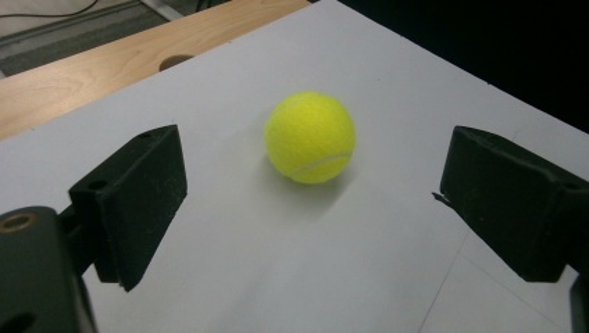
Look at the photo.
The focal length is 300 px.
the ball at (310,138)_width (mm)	62
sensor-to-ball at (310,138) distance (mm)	192
